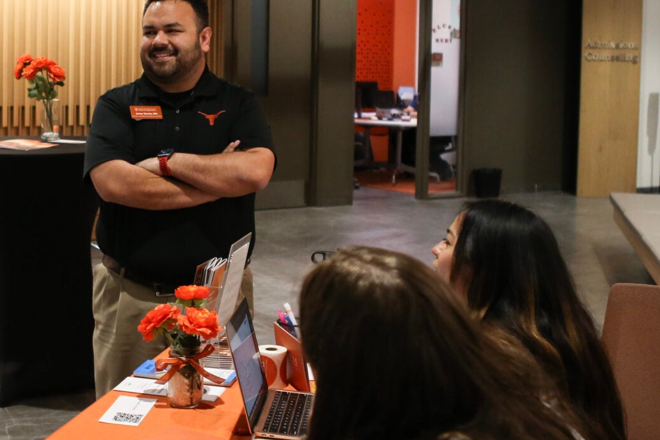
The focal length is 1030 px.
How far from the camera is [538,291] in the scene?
2072 millimetres

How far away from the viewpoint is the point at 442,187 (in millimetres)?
12250

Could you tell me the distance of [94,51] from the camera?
8.53 metres

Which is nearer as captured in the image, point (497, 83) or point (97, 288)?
point (97, 288)

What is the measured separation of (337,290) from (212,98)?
209 centimetres

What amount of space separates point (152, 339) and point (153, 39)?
3.30 ft

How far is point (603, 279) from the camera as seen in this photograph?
7927mm

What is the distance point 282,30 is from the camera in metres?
10.0

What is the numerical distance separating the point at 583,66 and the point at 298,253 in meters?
5.41

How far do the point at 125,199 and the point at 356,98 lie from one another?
991 cm

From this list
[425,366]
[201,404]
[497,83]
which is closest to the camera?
[425,366]

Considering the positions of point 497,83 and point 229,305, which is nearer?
point 229,305

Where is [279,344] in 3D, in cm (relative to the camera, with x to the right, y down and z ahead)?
(-14, 33, 286)

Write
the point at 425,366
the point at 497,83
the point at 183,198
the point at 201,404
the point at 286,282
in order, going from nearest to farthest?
the point at 425,366 < the point at 201,404 < the point at 183,198 < the point at 286,282 < the point at 497,83

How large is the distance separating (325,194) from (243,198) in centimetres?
724

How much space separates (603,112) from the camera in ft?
40.2

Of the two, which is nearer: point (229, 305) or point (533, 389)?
point (533, 389)

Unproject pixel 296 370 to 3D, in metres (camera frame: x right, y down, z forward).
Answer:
(-0.09, 0.38, 2.70)

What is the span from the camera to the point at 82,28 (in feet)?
27.7

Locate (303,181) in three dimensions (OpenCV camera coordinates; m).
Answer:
(-0.28, -0.40, 10.42)

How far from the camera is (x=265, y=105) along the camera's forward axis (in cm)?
999

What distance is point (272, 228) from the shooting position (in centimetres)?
918

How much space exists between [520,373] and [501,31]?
10.7 meters
